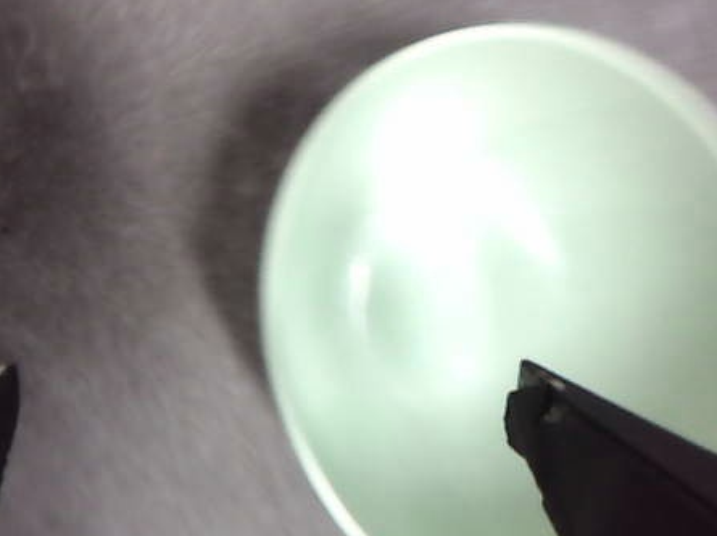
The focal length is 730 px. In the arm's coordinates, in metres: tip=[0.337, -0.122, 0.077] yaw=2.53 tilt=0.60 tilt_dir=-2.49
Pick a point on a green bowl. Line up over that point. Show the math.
Green bowl: pixel (514, 306)
Going straight down, the gripper lands at: (217, 391)
Gap right in the image ≈ 0.085 m
Gap up in the image ≈ 0.024 m
Image right, in the arm's axes = (cos(yaw), sin(yaw)) = (cos(2.53), sin(2.53)) = (-0.819, 0.574)
Image up, in the arm's axes = (-sin(yaw), cos(yaw)) = (-0.574, -0.819)
Move = gap right × image right + gap up × image up = 0.085 × (-0.819, 0.574) + 0.024 × (-0.574, -0.819) = (-0.083, 0.029) m
Target = tip + move = (0.337, -0.122) + (-0.083, 0.029) = (0.254, -0.093) m
Distance to move = √((-0.083)² + 0.029²) = 0.088 m
Already lined up (within 0.02 m)? 0.088 ≥ 0.02, so no
